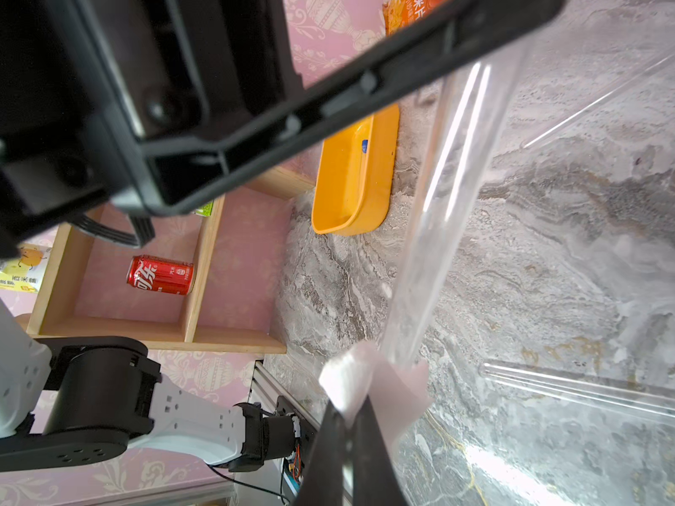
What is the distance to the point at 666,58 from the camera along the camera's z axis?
208mm

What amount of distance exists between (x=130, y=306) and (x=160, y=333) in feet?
0.490

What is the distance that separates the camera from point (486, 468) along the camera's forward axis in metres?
0.263

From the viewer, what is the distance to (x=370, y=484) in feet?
0.202

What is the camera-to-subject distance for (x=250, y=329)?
817 mm

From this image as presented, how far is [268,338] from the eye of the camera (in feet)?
2.454

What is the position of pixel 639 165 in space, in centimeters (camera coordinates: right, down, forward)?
(23.2, -6.3, 21.1)

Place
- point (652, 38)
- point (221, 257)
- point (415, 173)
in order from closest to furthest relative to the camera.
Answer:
1. point (652, 38)
2. point (415, 173)
3. point (221, 257)

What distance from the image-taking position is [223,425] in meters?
0.421

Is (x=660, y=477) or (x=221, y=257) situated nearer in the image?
(x=660, y=477)

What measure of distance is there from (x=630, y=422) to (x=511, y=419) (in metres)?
0.082

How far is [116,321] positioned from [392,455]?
0.627 m

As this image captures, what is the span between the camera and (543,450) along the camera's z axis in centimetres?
22.9

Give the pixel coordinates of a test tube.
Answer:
[434, 244]

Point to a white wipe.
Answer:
(382, 385)

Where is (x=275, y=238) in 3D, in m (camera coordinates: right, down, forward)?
(-0.186, -0.043, 0.861)

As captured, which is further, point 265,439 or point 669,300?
point 265,439

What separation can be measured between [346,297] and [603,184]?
371 mm

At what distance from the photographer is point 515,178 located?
0.290 metres
